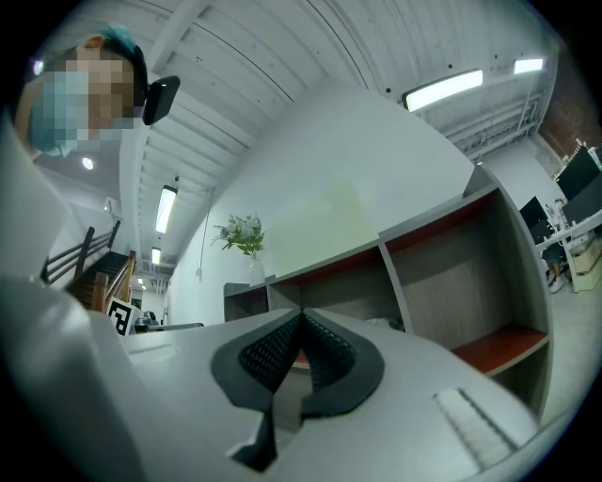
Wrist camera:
delta depth the spot at (232, 257) vs the spot at (335, 142)?
(A) 93.6 cm
(B) 30.5 cm
(C) 53.5 cm
(D) 164.0 cm
(B)
I'd like the distance from the camera to the spot at (231, 218).
(A) 104.2 cm
(B) 54.1 cm
(B)
How far back from the lens is the spot at (407, 244)?
(A) 27.7 cm
(B) 52.3 cm
(A)
the depth at the spot at (265, 120)?
(A) 48.5 cm
(B) 77.5 cm
(C) 123.8 cm
(D) 197.7 cm
(C)
Find out if the spot at (398, 237) is farther than 10 cm from the camera
(A) Yes
(B) No
(A)
Please report the distance between the lens and the spot at (402, 278).
(A) 12.5 cm
(B) 29.7 cm
(C) 19.2 cm
(B)
I want to know how far the spot at (265, 120) is from the spot at (402, 278).
(A) 118.4 cm
(B) 177.4 cm
(B)
